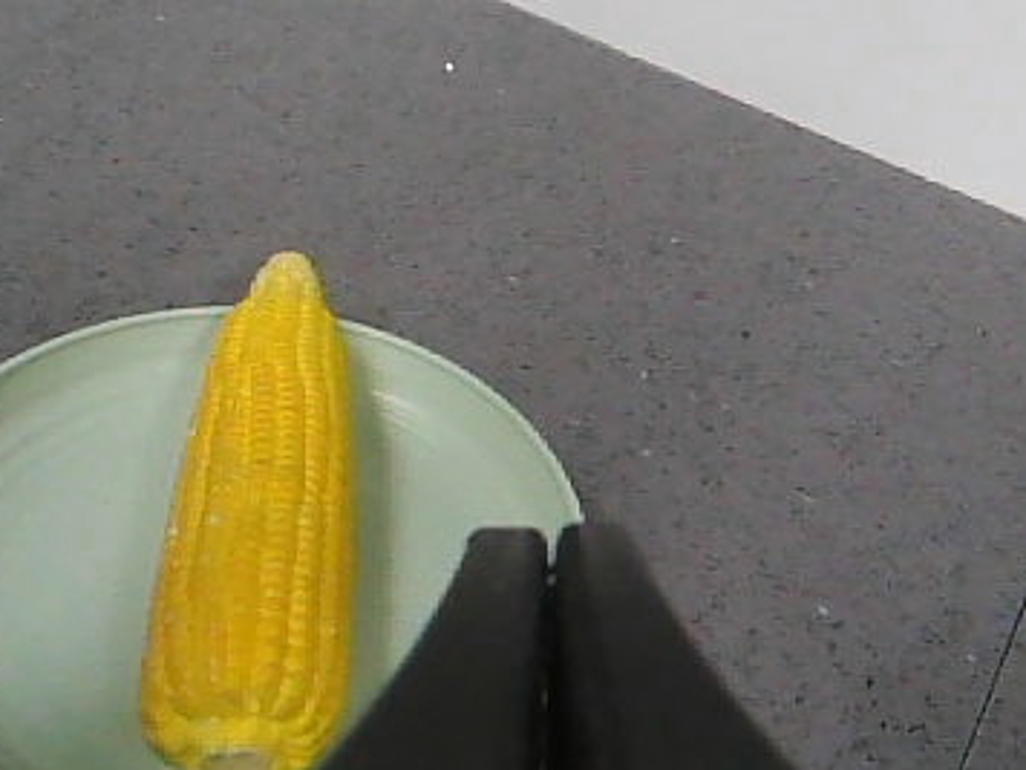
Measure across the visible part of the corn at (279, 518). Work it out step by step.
True size ≈ 4.8 cm
Edge pixels: (170, 511), (354, 524)
Apparent size = √((354 - 170)² + (524 - 511)²) = 184 px
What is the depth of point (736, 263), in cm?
60.3
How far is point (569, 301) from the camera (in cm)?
55.8
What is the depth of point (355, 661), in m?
0.393
